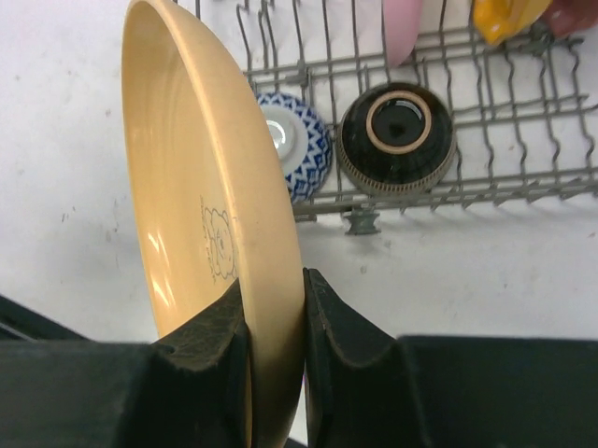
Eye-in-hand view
Tell me: point <148, 46> or point <249, 32>, which is nearer the camera?
Answer: point <148, 46>
Tell me: point <194, 69> or point <362, 42>, which is nearer the camera?
Answer: point <194, 69>
Depth of point <48, 146> from the viewer?
Answer: 46.8 cm
Point <362, 42> and point <194, 69>: distance?
Answer: 36.9 cm
Point <34, 142> — depth?
Answer: 47.1 cm
How far into the scene is point <106, 132>, counting from the camera?
Answer: 45.9 cm
Compute the norm of the vector from point <106, 132> to point <34, 142>.
Answer: 9.6 cm
